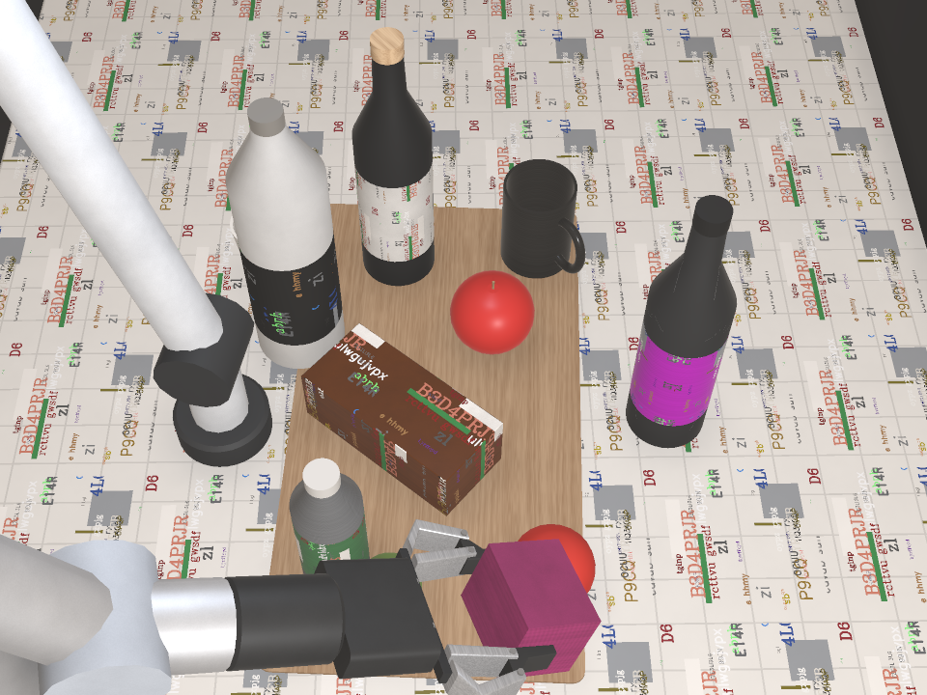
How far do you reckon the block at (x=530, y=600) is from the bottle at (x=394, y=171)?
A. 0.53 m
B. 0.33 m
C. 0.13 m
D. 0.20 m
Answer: A
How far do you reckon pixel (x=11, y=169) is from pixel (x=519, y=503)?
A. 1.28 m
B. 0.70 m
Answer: B
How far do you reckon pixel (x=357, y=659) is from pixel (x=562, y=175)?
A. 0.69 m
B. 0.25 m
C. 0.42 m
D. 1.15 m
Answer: A
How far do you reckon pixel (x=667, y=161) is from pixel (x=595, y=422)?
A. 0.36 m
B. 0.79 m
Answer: A
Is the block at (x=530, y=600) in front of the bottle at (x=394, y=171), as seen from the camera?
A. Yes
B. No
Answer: A
